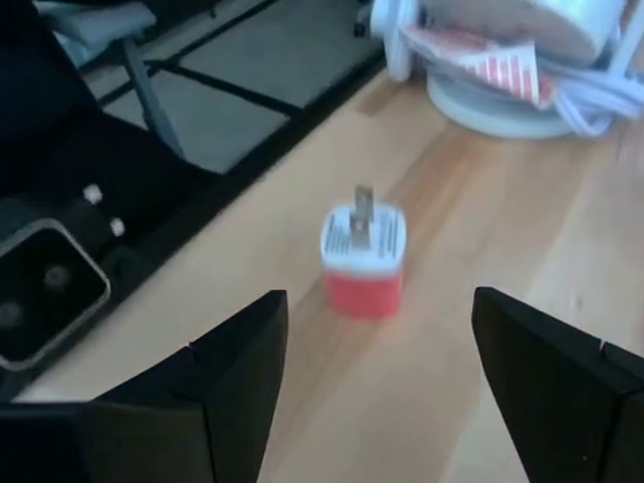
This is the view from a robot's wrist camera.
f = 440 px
> What's the depth to the surface at [455, 330]?
That's 6.5 inches.
> What distance is the surface at [307, 187] from the camera at?
Roughly 8.9 inches.
> checking depth order, the surface at [419, 270] or the surface at [310, 188] nearer the camera?
The surface at [419, 270], I think.
> Which is nearer in depth, the surface at [291, 180] or the surface at [289, 86]?
The surface at [291, 180] is closer to the camera.
> What's the depth to the surface at [171, 278]?
Estimated at 7.7 inches.
